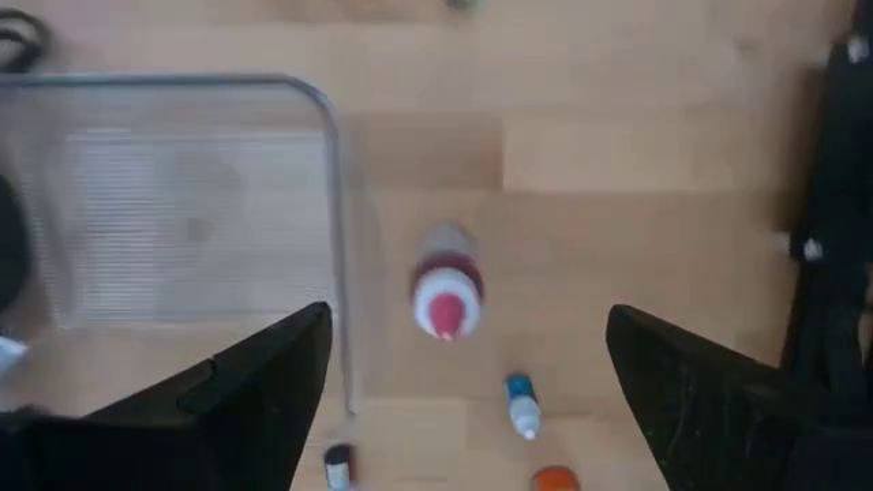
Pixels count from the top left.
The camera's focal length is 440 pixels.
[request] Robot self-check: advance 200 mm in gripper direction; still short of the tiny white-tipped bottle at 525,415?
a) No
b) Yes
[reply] a
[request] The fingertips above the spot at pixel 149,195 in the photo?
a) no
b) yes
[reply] a
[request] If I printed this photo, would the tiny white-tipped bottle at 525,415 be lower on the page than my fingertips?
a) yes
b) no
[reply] a
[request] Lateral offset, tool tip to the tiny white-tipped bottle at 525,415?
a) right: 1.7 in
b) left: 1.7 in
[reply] a
